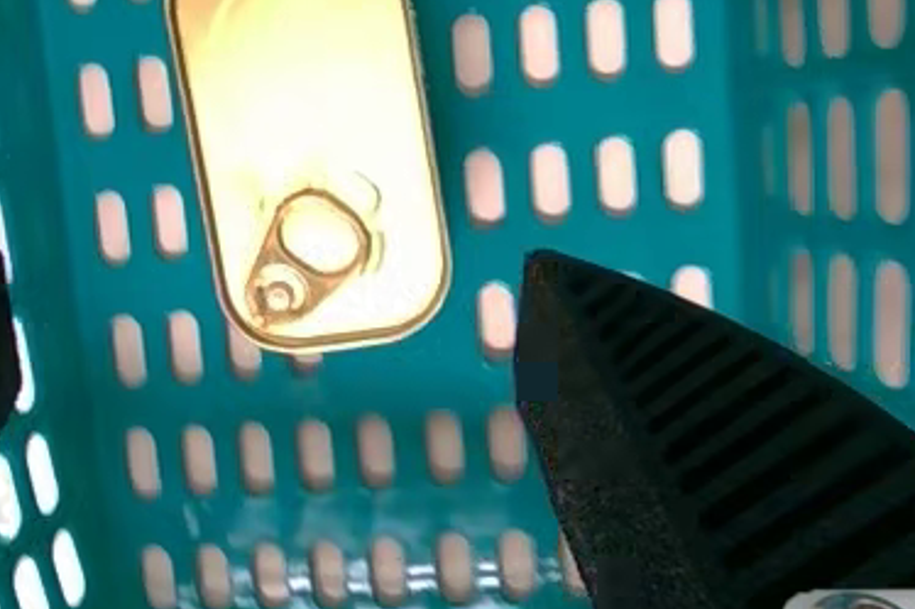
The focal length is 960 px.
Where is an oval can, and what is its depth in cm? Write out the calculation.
Position in the image: (311, 86)
Edge pixels: (192, 153), (428, 109)
Size in pixels = √((428 - 192)² + (153 - 109)²) = 240 px
Real size ≈ 5.8 cm
Depth = focal length · real size / size in pixels = 960 · 5.8 / 240 = 23.2 cm
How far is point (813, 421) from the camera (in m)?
0.09
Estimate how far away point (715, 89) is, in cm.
25.8
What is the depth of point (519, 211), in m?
0.27
